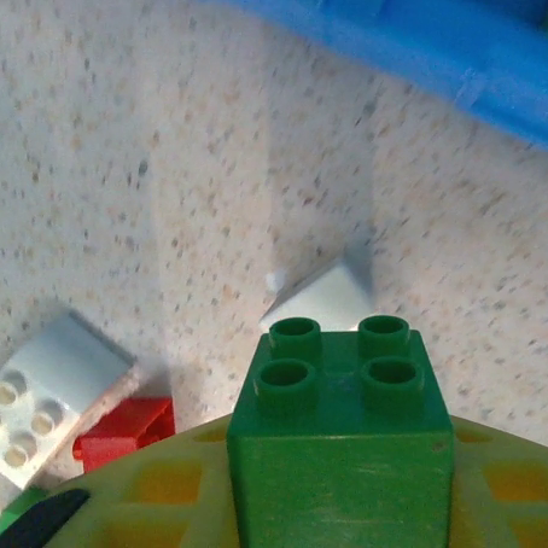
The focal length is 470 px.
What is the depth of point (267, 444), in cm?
6.6
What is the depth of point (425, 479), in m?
0.067
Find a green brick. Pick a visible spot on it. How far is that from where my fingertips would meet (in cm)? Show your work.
Where the fingertips would meet: at (344, 438), depth ≈ 9.3 cm
Green brick: at (342, 432), depth ≈ 6.6 cm
Ahead = object depth - fingertip depth = 6.6 - 9.3 = -2.7 cm
Right of the fingertips ≈ -0.1 cm
Down from the fingertips ≈ -1.1 cm
Straight-line distance = √(ahead² + right² + down²) = √((-2.7)² + (-0.1)² + (-1.1)²) = 2.9 cm
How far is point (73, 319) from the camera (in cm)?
18.0
